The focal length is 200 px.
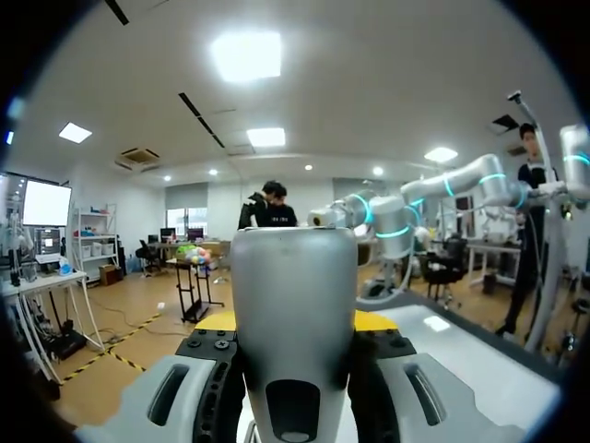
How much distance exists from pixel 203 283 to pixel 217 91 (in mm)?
3089

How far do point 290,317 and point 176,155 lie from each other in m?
4.252

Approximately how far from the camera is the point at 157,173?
3.644m

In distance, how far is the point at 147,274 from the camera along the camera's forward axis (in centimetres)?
353.4

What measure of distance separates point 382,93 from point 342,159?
7.179 ft

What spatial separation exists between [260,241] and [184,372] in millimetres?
60

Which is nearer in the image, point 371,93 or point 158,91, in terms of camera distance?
point 158,91

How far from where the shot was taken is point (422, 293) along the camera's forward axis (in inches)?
98.08

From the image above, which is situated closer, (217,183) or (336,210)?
(336,210)

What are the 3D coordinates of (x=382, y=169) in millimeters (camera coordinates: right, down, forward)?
(2094, -1485, 4496)

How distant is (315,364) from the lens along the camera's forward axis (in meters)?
0.066

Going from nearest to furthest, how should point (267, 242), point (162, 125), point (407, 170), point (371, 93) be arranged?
point (267, 242) < point (371, 93) < point (162, 125) < point (407, 170)

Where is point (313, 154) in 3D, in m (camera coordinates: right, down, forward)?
(0.296, -1.517, 3.846)

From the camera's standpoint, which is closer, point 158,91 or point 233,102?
point 158,91

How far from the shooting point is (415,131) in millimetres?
2597

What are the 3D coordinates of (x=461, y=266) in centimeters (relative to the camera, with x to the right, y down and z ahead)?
(215.7, 51.1, 190.6)

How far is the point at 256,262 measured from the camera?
0.069m

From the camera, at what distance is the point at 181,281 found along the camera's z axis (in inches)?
124.68

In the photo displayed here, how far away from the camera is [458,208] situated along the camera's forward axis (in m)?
4.179

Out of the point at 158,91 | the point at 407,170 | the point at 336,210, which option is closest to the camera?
the point at 336,210

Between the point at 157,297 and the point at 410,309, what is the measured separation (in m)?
3.319

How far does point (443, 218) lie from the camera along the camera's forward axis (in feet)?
13.401

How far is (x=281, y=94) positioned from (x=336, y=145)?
1741 mm
